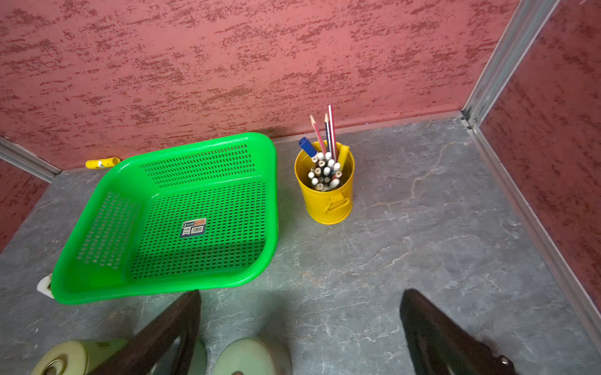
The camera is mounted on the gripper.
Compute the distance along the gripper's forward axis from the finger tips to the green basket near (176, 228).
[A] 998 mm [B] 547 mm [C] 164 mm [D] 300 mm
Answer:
[D] 300 mm
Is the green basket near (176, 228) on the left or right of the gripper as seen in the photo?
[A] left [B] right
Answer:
[A] left
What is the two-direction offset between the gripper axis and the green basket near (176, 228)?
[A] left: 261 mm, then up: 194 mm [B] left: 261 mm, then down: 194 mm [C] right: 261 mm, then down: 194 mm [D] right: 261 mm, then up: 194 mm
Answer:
[B] left: 261 mm, then down: 194 mm
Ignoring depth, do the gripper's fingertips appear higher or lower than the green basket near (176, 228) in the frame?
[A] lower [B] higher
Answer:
[A] lower
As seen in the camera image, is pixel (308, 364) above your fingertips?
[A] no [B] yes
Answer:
[A] no
